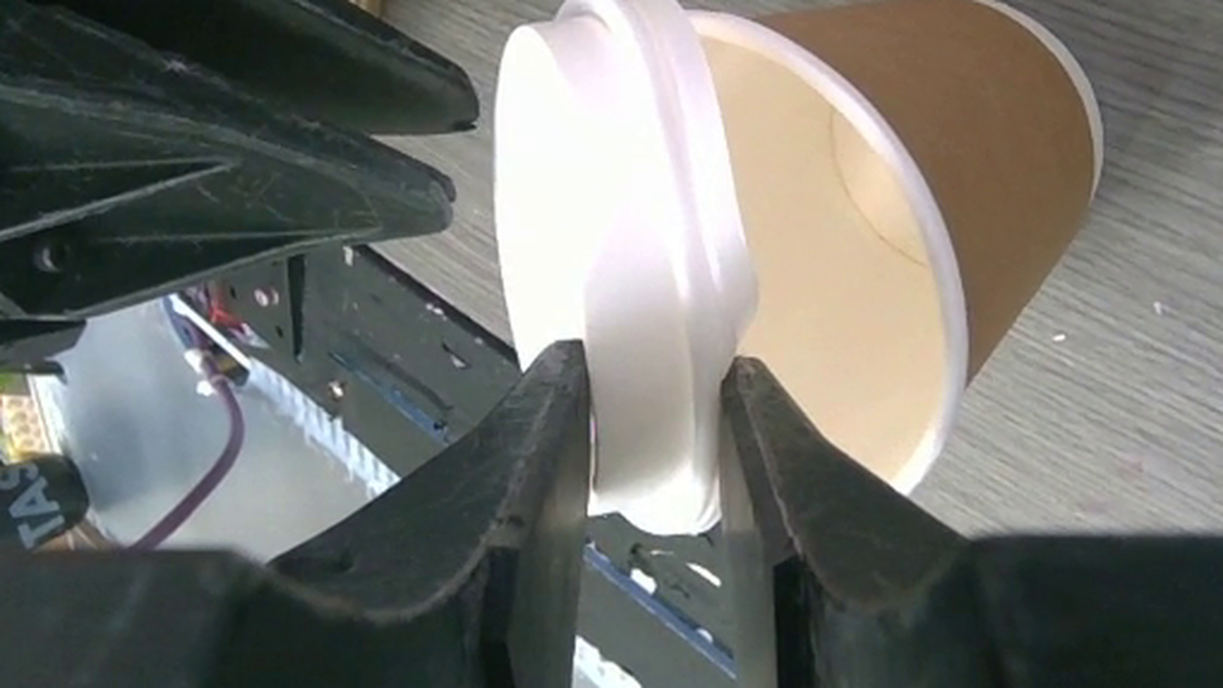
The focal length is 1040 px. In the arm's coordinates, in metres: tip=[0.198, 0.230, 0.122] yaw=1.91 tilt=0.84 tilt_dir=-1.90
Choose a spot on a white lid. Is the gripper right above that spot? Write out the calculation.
White lid: at (622, 228)
Going straight down, the gripper lands at: (994, 178)
Offset right in the image ≈ 0.006 m, after correcting for the viewing angle (in raw pixels, the point is left of the landing spot)
Offset up in the image ≈ 0.027 m, after correcting for the viewing angle (in raw pixels, the point is below the landing spot)
Image right, in the arm's axes = (cos(yaw), sin(yaw)) = (cos(1.91), sin(1.91)) = (-0.333, 0.943)
Image up, in the arm's axes = (-sin(yaw), cos(yaw)) = (-0.943, -0.333)
Move = offset right × image right + offset up × image up = 0.006 × (-0.333, 0.943) + 0.027 × (-0.943, -0.333) = (-0.027, -0.003) m
New position = tip + move = (0.198, 0.230) + (-0.027, -0.003) = (0.171, 0.227) m
Length of the move = √((-0.027)² + (-0.003)²) = 0.027 m
Lined up (within 0.02 m)? 0.027 ≥ 0.02, so no
